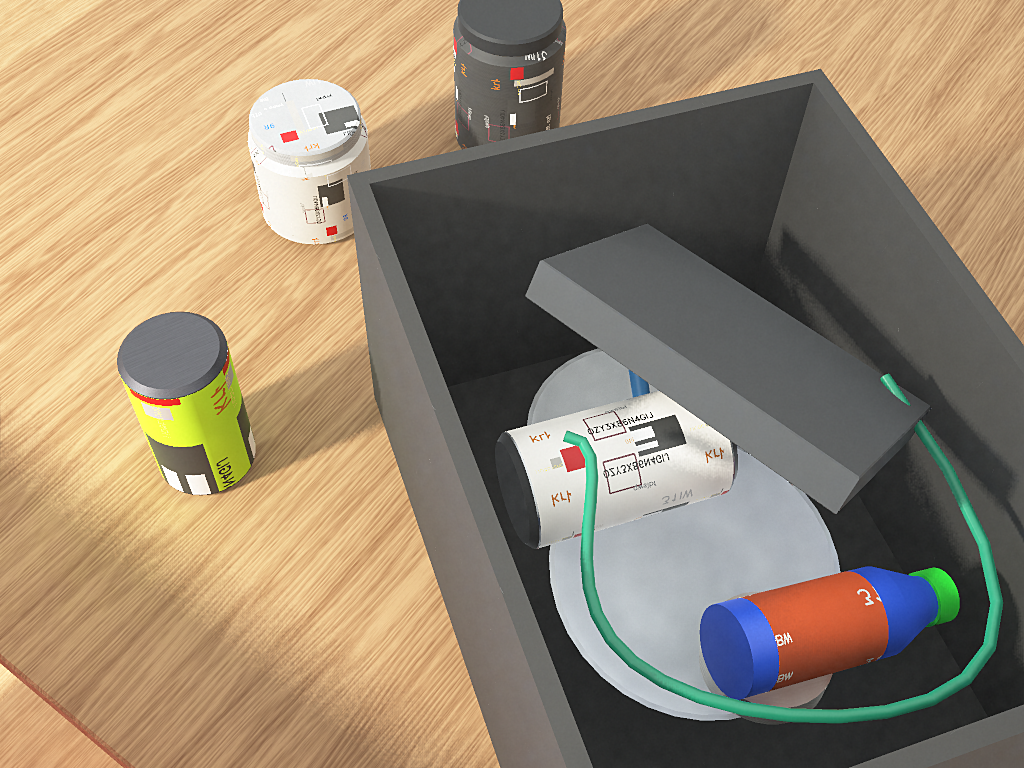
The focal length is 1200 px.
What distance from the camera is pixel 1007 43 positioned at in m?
1.10

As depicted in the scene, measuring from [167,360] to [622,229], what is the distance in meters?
0.30

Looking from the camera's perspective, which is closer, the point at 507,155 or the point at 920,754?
the point at 920,754

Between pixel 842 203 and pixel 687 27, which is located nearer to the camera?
pixel 842 203

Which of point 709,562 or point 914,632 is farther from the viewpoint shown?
point 709,562

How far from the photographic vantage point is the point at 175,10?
1.10 meters

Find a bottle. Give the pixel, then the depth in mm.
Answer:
(820, 626), 602 mm

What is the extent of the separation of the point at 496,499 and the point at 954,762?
0.37m

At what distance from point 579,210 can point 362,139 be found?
0.22m

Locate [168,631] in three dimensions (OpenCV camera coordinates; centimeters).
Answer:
(-21.5, 15.5, 75.3)

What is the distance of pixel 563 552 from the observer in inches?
27.21

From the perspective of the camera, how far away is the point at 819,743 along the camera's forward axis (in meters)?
0.72

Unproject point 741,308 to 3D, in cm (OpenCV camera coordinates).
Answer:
(13.1, -4.3, 68.9)

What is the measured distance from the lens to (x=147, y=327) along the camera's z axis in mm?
737

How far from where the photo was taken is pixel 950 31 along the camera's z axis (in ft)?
3.64

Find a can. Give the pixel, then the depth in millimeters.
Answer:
(632, 464), 639 millimeters

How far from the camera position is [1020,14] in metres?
1.13

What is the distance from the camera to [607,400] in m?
0.84

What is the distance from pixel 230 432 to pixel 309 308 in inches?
6.43
